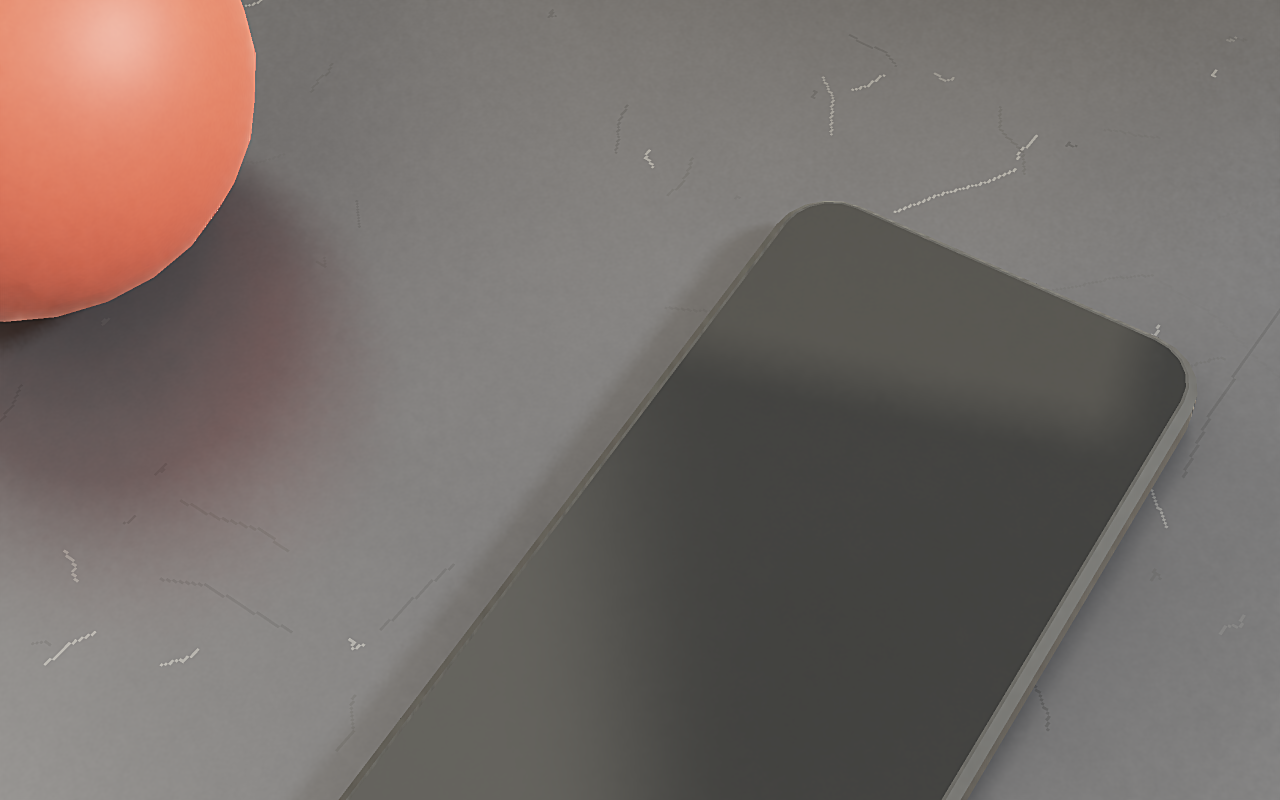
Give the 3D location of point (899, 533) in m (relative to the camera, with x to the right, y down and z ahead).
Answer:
(0.038, 0.020, 0.331)

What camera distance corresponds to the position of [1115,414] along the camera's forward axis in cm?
34.1

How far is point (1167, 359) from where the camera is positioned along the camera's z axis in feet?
1.138

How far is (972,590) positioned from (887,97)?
10.6cm

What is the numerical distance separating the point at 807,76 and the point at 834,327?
63mm

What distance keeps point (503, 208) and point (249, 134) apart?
0.046 m

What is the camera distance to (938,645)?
1.049 feet

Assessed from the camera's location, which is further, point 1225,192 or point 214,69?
point 1225,192

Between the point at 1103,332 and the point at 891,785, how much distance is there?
86mm

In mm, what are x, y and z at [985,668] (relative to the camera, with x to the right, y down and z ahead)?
(49, 38, 317)

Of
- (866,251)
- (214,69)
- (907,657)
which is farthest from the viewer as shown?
(866,251)

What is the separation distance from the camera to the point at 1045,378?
1.134ft

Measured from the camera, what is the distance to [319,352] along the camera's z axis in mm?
365

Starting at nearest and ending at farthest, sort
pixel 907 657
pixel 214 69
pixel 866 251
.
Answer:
pixel 907 657 → pixel 214 69 → pixel 866 251

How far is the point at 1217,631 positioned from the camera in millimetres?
328

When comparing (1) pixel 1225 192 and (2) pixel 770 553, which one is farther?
(1) pixel 1225 192

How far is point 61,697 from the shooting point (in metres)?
0.330

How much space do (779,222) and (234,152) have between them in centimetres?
8.9

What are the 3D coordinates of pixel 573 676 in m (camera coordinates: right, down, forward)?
(-0.010, 0.040, 0.319)

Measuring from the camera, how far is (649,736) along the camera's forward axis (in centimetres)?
31.3

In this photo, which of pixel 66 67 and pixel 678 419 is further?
pixel 678 419

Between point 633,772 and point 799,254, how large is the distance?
0.095m

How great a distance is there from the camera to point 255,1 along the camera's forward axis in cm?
41.3
